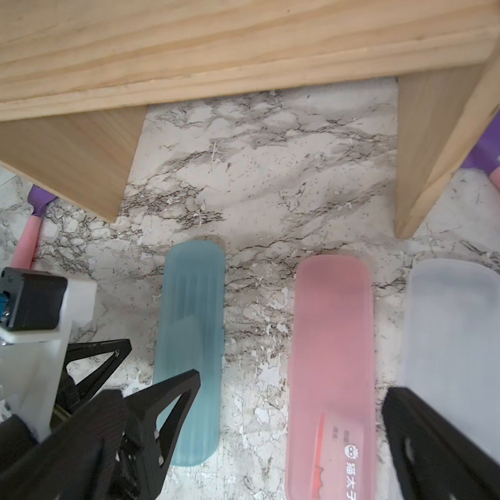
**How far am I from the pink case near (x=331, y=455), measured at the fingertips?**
About 207 millimeters from the pink case near (x=331, y=455).

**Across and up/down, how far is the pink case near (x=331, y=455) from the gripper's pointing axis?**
Move 74 millimeters right and 175 millimeters down.

